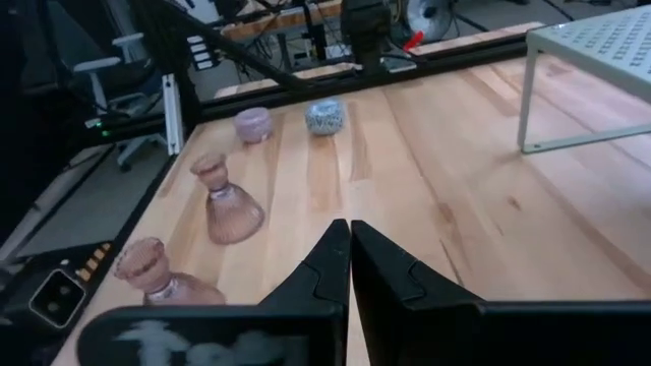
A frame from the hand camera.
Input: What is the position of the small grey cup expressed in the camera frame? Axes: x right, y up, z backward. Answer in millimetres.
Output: (1, 102, -498)
